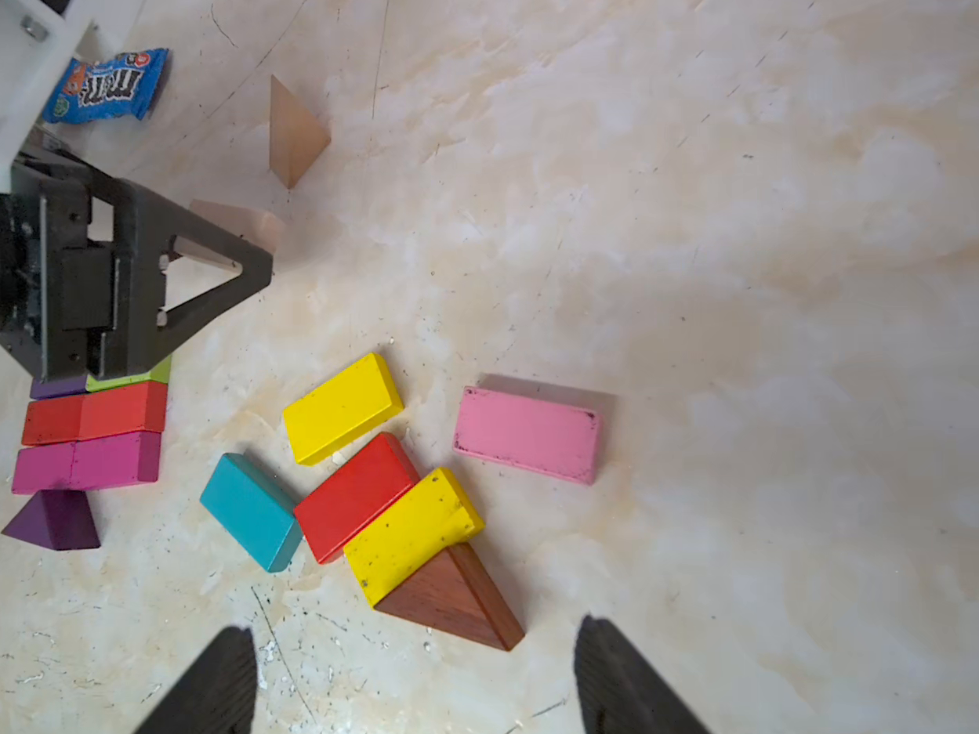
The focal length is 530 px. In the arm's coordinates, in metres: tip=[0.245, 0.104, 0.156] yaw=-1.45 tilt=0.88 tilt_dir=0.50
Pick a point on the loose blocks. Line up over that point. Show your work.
Loose blocks: pixel (378, 493)
Where the gripper would land: (559, 594)
Gap right in the picture ≈ -0.079 m
Gap up in the picture ≈ 0.040 m
Picture right, in the arm's axes = (cos(yaw), sin(yaw)) = (cos(-1.45), sin(-1.45)) = (0.121, -0.993)
Picture up, in the arm's axes = (-sin(yaw), cos(yaw)) = (0.993, 0.121)
Move = gap right × picture right + gap up × picture up = -0.079 × (0.121, -0.993) + 0.040 × (0.993, 0.121) = (0.030, 0.083) m
New position = tip + move = (0.245, 0.104) + (0.030, 0.083) = (0.275, 0.187) m
Length of the move = √(0.030² + 0.083²) = 0.088 m
Already lined up (within 0.02 m)? 0.088 ≥ 0.02, so no
